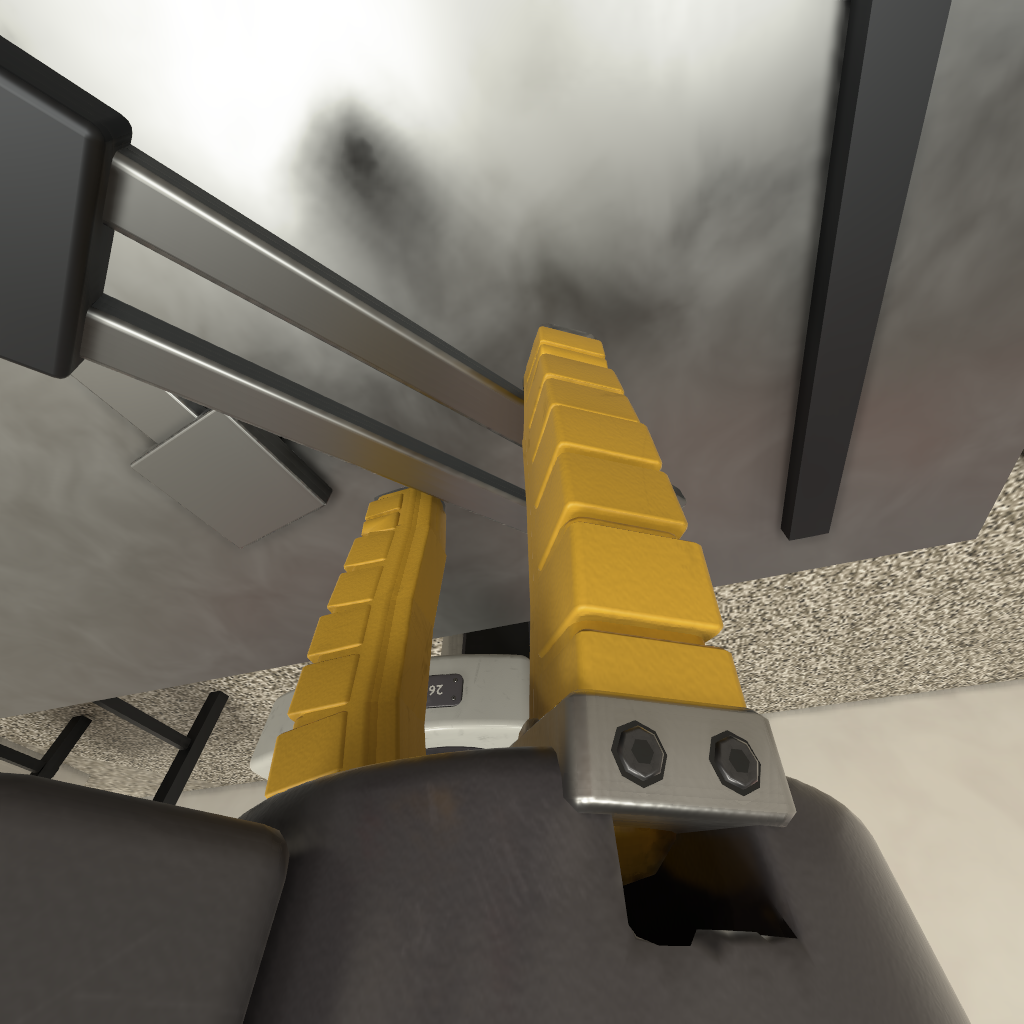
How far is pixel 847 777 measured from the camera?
200.6cm

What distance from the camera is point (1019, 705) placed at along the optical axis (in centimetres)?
202.2

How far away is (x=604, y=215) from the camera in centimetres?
18.5

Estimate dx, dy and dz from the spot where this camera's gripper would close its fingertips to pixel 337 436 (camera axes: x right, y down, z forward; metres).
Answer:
(-0.049, -0.011, -0.024)

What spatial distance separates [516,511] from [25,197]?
12.3 cm

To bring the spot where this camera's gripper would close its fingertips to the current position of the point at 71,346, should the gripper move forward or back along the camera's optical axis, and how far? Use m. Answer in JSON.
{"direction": "back", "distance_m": 0.054}

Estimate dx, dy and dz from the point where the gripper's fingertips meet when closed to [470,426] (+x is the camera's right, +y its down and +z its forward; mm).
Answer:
(-26, -39, 107)

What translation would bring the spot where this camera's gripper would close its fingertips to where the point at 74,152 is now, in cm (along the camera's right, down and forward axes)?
(-6.9, -4.6, -7.4)

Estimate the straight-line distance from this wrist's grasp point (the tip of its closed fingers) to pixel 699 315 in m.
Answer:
0.140

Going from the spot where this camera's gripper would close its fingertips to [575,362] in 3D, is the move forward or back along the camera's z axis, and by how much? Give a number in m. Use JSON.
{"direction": "back", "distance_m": 0.046}

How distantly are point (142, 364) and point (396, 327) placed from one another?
0.055m

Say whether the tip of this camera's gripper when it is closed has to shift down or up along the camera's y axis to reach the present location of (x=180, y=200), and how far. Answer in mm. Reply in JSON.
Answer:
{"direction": "up", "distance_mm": 45}

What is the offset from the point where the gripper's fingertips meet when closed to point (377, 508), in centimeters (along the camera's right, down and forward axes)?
(-4.5, 0.8, -0.2)

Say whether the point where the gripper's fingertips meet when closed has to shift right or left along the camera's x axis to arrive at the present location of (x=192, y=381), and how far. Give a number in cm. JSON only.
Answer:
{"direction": "left", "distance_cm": 7.5}

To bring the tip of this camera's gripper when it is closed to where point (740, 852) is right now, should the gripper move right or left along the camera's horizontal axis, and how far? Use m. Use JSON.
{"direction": "right", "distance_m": 0.017}

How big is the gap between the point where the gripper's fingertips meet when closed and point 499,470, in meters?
0.128

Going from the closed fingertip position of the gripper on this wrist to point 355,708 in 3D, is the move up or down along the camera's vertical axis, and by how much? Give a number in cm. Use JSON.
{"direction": "down", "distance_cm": 4.7}

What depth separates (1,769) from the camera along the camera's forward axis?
7.711 feet

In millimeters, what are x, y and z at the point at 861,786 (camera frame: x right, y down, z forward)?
(1548, 1216, 1969)

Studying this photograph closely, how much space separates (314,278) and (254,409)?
36mm
